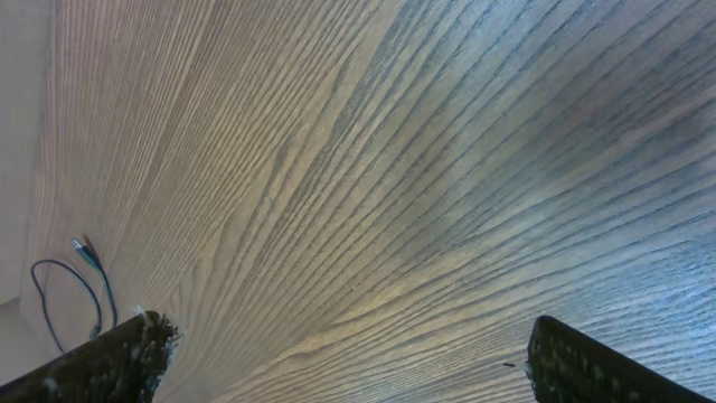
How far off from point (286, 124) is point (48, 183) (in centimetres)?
41.5

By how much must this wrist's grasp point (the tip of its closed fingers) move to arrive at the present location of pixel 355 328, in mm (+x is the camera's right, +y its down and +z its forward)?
(1, 63, 180)

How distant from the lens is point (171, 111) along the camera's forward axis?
29.4 centimetres

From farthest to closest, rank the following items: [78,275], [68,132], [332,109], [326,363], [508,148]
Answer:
[78,275] > [68,132] > [326,363] > [332,109] > [508,148]

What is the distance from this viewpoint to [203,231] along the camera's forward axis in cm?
32.9

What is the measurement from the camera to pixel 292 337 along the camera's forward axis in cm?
31.7

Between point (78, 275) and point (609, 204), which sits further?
point (78, 275)

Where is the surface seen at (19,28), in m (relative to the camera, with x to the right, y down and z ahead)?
(-0.303, -0.154, 0.327)

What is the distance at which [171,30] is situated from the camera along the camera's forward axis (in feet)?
0.864

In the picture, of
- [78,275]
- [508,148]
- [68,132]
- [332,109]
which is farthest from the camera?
[78,275]

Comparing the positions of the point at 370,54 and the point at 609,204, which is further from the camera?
the point at 370,54

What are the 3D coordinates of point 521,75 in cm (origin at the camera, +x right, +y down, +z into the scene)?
(7.6, -5.6, 16.5)

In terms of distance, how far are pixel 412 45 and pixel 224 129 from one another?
0.156 metres

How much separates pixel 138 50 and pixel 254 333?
264 mm

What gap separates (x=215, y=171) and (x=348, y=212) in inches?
4.90

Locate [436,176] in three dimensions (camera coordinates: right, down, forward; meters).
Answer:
(0.045, -0.013, 0.201)

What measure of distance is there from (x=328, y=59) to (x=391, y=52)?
0.129ft

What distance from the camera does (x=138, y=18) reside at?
10.90 inches

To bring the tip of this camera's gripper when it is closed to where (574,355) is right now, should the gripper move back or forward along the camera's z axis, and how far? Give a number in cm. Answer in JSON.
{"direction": "back", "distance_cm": 1.8}

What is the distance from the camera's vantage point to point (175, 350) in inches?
17.68

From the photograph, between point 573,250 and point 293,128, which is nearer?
point 573,250

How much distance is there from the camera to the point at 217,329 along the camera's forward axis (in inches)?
14.83

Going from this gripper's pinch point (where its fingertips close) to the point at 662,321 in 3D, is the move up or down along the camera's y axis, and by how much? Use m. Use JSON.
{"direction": "down", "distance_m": 0.023}

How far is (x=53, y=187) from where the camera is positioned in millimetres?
461

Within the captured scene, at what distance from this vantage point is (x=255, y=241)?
0.977ft

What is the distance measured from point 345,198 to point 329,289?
78 mm

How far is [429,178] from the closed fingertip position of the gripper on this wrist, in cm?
12.6
